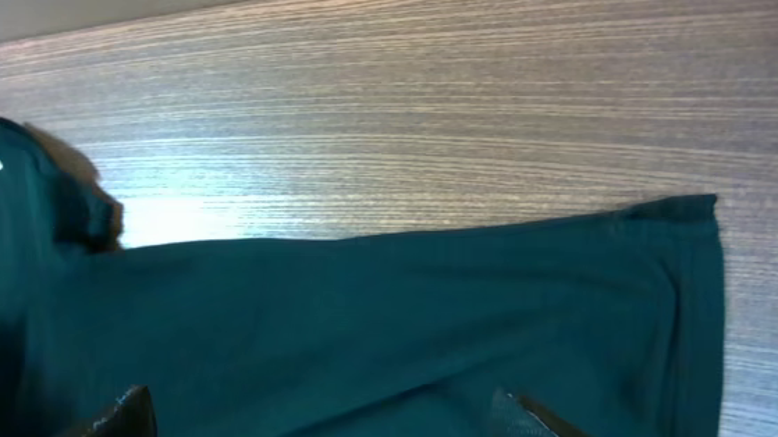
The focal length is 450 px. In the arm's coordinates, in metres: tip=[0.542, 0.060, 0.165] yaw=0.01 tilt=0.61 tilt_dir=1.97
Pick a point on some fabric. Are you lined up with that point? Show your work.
Fabric: at (323, 354)
Where the gripper would land if lowered straight down: (411, 341)
Offset right in the picture ≈ -0.052 m
Offset up in the picture ≈ -0.008 m
Picture right, in the arm's axes = (cos(yaw), sin(yaw)) = (cos(0.01), sin(0.01)) = (1.000, 0.010)
Picture up, in the arm's axes = (-sin(yaw), cos(yaw)) = (-0.010, 1.000)
Move = offset right * picture right + offset up * picture up = -0.052 * (1.000, 0.010) + (-0.008) * (-0.010, 1.000) = (-0.052, -0.009) m
Target = tip + move = (0.542, 0.060) + (-0.052, -0.009) = (0.490, 0.051) m
Distance to move = sqrt((-0.052)^2 + (-0.009)^2) = 0.053 m
Lined up (within 0.02 m)? 0.053 >= 0.02, so no
